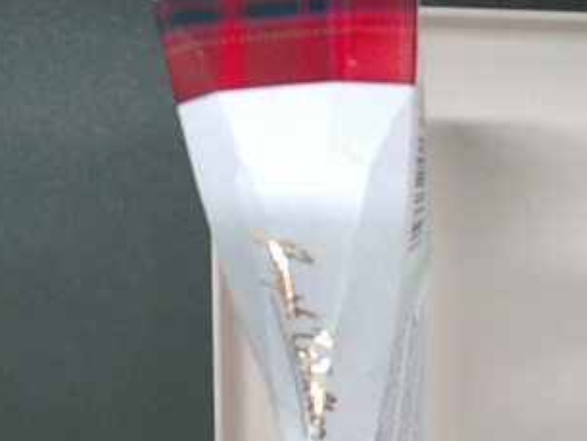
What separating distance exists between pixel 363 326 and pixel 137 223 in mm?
197

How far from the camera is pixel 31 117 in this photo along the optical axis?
0.310 m

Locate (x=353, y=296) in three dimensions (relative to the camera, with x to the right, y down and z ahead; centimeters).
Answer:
(1.0, 1.3, 12.4)

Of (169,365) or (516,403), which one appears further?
(169,365)

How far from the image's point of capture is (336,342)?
123mm

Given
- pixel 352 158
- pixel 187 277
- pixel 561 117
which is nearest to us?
pixel 352 158

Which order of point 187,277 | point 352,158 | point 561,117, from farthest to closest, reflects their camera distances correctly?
point 187,277 → point 561,117 → point 352,158

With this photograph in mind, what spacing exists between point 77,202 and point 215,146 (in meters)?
0.195

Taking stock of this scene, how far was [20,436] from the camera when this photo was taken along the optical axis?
0.319 metres

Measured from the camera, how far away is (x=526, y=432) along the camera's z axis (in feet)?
0.948

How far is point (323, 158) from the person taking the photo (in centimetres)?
12.4

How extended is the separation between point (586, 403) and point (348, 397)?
0.200 meters

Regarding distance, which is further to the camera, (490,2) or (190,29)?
(490,2)

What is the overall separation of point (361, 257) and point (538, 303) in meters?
0.186

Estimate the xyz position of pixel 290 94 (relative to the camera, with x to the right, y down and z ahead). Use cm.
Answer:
(0.0, -2.0, 12.5)

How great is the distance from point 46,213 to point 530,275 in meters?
0.194

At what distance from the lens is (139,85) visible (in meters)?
0.304

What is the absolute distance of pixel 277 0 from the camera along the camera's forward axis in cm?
12.5

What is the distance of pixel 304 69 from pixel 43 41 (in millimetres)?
211

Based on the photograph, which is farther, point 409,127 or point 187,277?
point 187,277

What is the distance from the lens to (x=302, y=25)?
0.410 ft

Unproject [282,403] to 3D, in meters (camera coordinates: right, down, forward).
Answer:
(-0.002, 0.031, 0.125)

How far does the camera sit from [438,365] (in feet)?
0.957
